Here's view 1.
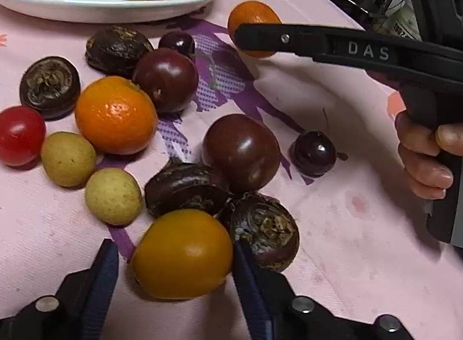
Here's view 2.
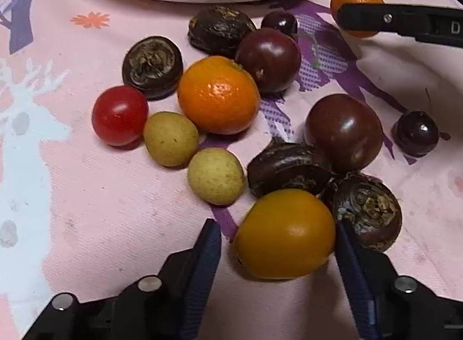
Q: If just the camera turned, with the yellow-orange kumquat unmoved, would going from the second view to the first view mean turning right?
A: yes
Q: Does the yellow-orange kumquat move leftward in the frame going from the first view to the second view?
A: no
